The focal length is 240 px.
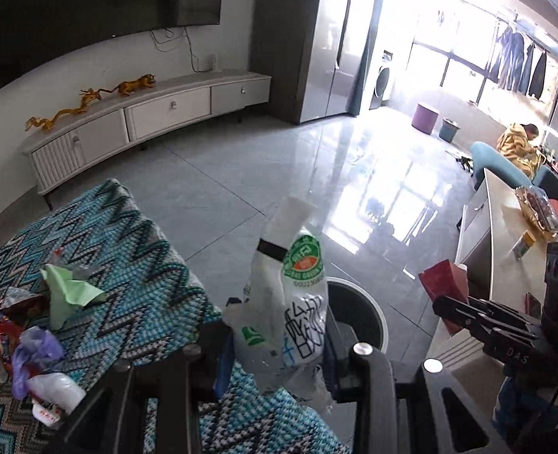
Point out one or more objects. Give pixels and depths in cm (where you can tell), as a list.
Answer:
- round white trash bin (363,310): 50.2 cm
- crumpled white plastic wrapper (289,302): 8.6 cm
- purple bag (32,353)
- white table (504,243)
- TV cabinet (144,118): 115.9 cm
- zigzag rug (132,259): 25.1 cm

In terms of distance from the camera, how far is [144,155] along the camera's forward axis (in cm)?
131.7

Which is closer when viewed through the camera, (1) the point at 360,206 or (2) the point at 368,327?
(2) the point at 368,327

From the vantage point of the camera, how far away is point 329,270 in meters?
0.872

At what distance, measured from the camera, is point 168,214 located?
980 millimetres

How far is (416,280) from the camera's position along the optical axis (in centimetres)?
88.6

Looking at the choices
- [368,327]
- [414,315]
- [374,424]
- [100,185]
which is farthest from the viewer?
[414,315]

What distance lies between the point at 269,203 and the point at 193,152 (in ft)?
2.184

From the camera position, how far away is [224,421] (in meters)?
0.149

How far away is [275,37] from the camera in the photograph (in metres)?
1.485

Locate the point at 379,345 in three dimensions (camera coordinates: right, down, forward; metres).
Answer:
(0.209, 0.241, 0.424)

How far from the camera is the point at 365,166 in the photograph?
1518mm

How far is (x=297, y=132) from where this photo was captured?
1.759m

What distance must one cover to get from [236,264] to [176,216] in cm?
37.2

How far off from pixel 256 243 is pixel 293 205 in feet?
2.760

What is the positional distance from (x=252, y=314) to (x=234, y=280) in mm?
735

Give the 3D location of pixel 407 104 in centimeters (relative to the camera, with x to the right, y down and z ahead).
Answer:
(195.6, -190.9, 296.4)

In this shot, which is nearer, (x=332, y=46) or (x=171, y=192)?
(x=171, y=192)
